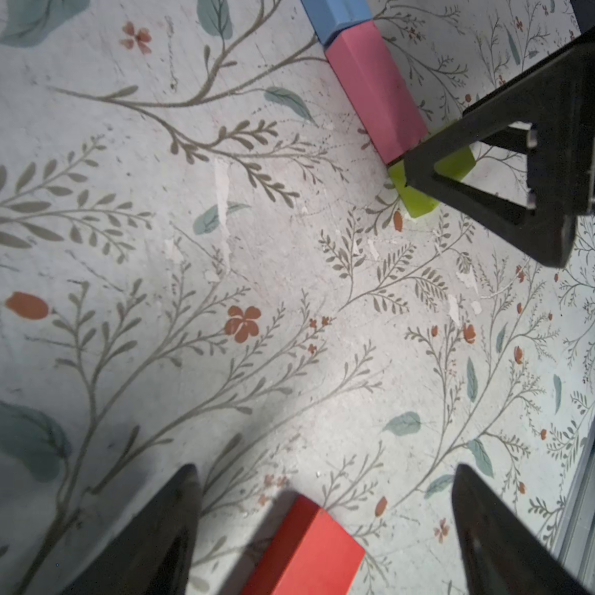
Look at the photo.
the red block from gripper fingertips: 39 mm
